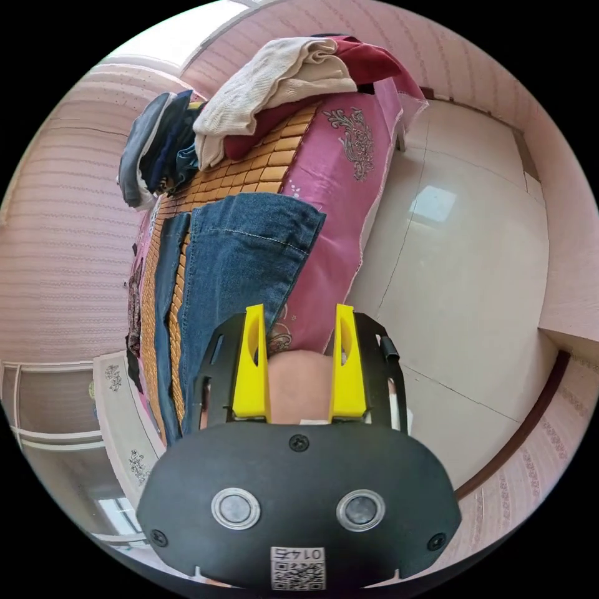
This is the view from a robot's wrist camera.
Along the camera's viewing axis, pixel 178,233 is 35.9 cm out.
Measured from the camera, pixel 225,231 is 23.6 cm away.
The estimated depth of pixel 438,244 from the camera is 51.6 cm.
